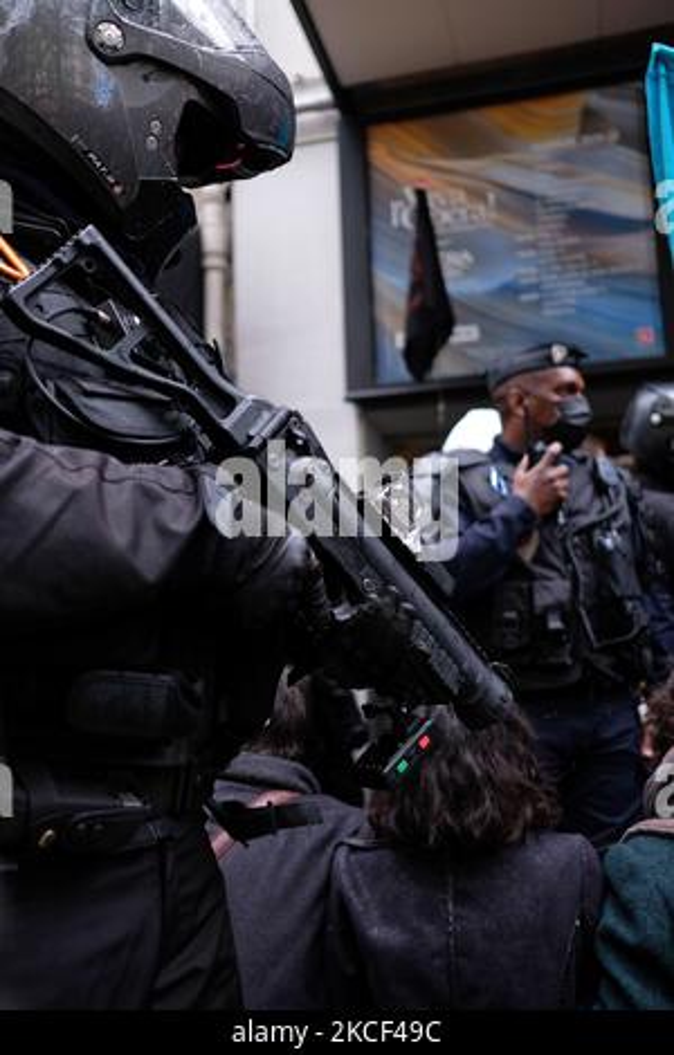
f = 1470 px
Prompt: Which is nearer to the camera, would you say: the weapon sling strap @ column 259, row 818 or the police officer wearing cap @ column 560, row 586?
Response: the weapon sling strap

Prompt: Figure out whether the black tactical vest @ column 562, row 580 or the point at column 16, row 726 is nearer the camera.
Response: the point at column 16, row 726

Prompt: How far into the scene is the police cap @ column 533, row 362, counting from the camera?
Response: approx. 371 centimetres

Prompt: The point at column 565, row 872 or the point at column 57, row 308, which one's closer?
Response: the point at column 57, row 308

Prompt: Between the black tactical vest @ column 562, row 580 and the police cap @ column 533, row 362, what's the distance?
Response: approx. 59 centimetres

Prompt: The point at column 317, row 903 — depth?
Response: approx. 254 centimetres

